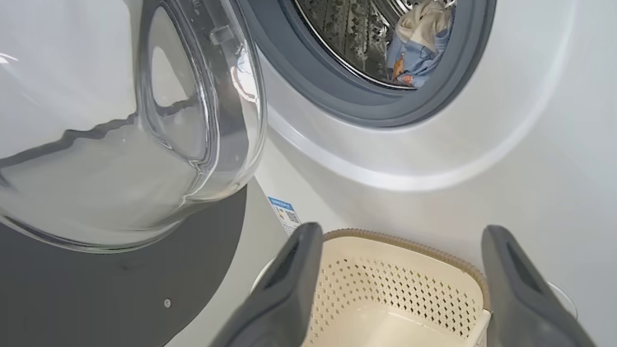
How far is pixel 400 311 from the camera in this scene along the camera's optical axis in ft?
1.851

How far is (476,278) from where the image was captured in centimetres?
41.7

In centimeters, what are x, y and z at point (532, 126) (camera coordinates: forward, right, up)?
(29.7, 17.9, 3.8)

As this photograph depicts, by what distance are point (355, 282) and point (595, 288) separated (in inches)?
12.91

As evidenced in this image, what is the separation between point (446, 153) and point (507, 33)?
14.3cm

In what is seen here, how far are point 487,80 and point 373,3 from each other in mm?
351

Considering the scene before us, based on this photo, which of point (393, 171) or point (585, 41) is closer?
point (585, 41)

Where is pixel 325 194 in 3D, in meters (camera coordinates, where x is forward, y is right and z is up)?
(0.585, 0.026, -0.031)

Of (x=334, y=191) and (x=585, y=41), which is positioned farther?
(x=334, y=191)

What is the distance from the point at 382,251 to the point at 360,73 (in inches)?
9.36

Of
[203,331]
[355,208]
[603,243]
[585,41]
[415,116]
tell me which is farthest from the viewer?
[203,331]

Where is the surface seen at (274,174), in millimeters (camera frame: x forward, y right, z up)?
(653, -50, -1)

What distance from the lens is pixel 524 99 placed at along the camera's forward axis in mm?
300

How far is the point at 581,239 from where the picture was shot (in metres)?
0.325

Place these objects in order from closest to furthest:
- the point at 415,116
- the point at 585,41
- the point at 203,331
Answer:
the point at 585,41
the point at 415,116
the point at 203,331

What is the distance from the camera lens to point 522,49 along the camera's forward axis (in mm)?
285

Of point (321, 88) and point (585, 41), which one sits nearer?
point (585, 41)

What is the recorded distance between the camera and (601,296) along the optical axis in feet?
1.131

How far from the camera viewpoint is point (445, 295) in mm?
483

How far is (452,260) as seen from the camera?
446 millimetres

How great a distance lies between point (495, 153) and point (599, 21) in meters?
0.144

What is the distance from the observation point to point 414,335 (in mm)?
539

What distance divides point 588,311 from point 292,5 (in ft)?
1.626
